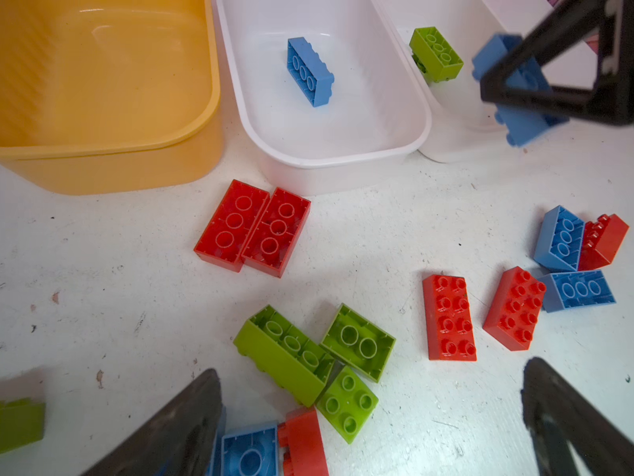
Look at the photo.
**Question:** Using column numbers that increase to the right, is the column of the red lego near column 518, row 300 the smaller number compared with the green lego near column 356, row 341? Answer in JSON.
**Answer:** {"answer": "no"}

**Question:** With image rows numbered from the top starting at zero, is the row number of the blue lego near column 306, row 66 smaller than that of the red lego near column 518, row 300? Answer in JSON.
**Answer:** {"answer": "yes"}

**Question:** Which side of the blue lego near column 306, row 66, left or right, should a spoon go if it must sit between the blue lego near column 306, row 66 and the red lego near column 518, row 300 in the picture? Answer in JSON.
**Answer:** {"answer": "right"}

